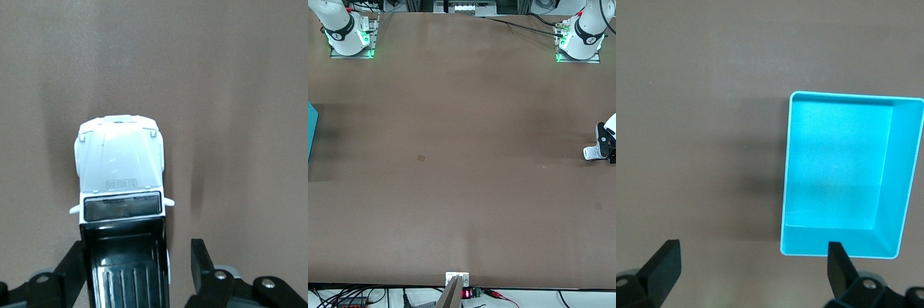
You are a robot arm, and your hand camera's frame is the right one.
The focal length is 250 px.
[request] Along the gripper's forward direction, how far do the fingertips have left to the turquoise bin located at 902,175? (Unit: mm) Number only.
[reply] 324
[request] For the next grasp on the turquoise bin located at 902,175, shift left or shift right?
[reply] right
